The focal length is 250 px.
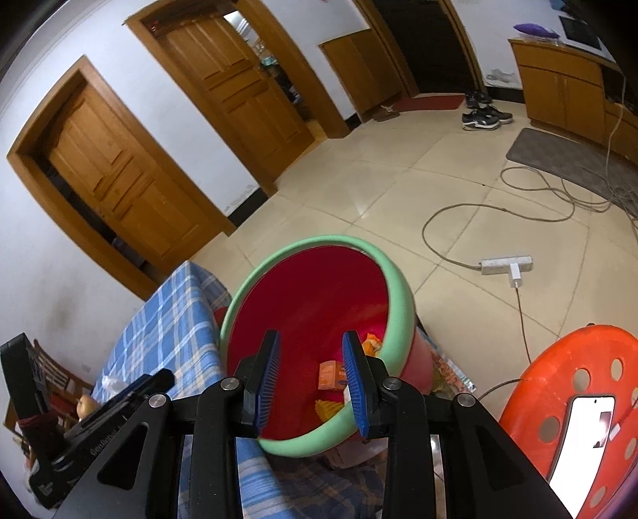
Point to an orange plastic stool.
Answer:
(558, 359)

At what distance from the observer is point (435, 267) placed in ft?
2.592

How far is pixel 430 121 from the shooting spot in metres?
1.449

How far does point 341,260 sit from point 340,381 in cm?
21.8

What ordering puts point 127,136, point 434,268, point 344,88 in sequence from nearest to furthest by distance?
point 434,268 < point 127,136 < point 344,88

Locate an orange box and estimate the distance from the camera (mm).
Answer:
[331, 375], 394 mm

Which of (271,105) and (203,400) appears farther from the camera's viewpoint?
(271,105)

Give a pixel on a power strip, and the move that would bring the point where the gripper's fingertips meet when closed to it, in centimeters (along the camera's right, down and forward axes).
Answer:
[507,265], offset (59.5, -6.1, 46.1)

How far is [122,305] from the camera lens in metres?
1.574

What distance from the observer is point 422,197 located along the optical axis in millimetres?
1029

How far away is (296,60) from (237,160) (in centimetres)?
100.3

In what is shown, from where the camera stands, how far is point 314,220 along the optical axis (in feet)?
4.476

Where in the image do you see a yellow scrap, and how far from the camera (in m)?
[327,409], 0.355 m

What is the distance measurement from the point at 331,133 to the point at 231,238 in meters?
1.350

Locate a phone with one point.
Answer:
(586, 431)

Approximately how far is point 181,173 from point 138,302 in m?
1.087

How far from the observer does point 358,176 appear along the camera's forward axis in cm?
142.5

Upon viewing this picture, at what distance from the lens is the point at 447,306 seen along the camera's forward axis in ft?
2.247

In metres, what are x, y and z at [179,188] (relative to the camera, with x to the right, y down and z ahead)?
(-1.069, -0.674, 1.669)

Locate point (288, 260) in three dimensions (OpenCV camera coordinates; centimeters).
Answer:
(-3.3, -1.7, 32.4)

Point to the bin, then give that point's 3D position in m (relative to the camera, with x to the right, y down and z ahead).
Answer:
(319,296), at (0.008, 0.033, 0.363)

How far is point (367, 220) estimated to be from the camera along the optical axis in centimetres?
112.8

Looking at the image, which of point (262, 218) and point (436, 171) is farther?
point (262, 218)
